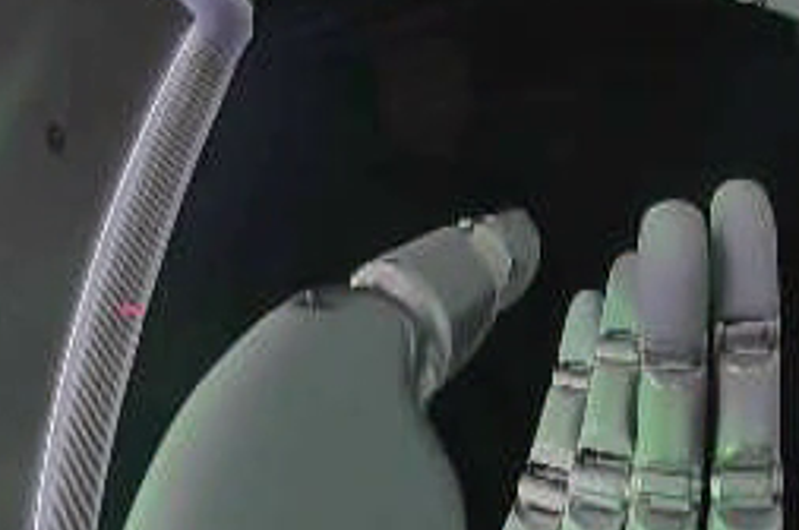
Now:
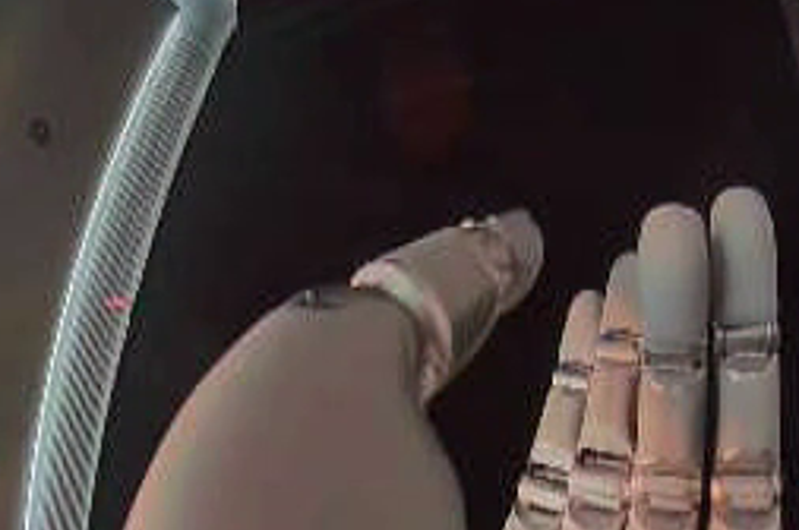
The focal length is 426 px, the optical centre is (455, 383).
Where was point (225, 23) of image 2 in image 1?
[241, 33]
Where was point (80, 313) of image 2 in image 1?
[92, 320]
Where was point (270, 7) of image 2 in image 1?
[286, 19]
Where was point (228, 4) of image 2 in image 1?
[244, 14]
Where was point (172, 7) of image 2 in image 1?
[187, 17]
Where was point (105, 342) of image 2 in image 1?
[118, 348]
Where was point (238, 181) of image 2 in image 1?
[252, 193]
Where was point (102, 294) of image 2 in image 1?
[114, 301]
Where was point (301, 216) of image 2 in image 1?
[315, 232]
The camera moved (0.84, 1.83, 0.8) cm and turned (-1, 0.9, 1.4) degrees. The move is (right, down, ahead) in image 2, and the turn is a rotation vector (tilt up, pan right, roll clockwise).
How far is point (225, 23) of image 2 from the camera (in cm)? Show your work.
Same point in image 1: (241, 33)
Lens distortion: too large to triangulate
Estimated depth ≈ 125.0 cm
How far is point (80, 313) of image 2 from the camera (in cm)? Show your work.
Same point in image 1: (92, 320)
Lens distortion: too large to triangulate
Estimated depth ≈ 90.2 cm
